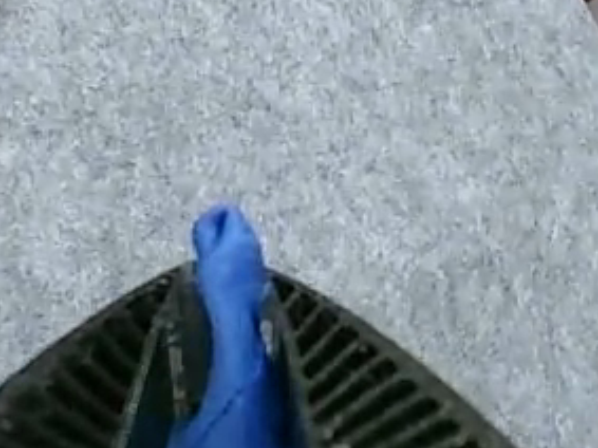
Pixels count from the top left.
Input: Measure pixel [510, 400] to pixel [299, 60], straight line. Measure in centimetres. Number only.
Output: 12.2
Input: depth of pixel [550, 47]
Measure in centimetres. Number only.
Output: 31.5
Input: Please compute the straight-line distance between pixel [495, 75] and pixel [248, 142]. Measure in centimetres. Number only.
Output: 9.1
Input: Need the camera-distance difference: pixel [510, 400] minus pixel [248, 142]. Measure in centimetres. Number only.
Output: 4.0
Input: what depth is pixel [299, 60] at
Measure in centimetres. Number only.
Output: 27.0
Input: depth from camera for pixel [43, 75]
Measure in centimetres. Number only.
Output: 23.6
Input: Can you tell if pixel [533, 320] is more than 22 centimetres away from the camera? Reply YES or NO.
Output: YES
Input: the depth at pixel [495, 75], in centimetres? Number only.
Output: 30.4
